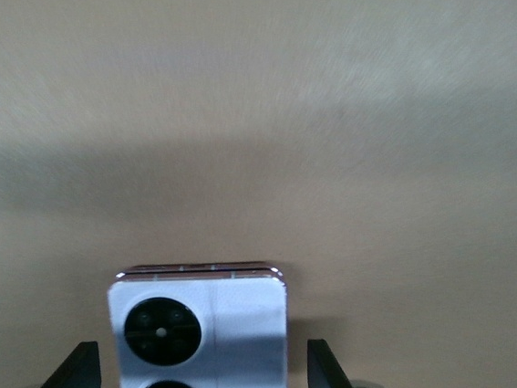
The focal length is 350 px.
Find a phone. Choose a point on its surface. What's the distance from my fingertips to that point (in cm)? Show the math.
Where the fingertips would meet: at (204, 346), depth ≈ 16.4 cm
Phone: at (200, 330), depth ≈ 14.0 cm
Ahead = object depth - fingertip depth = 14.0 - 16.4 = -2.4 cm
Right of the fingertips ≈ 0.0 cm
Down from the fingertips ≈ -1.5 cm
Total distance = sqrt(ahead^2 + right^2 + down^2) = sqrt((-2.4)^2 + 0.0^2 + (-1.5)^2) = 2.8 cm
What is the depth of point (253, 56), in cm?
13.1
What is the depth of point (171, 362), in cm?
14.3
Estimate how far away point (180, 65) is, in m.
0.133
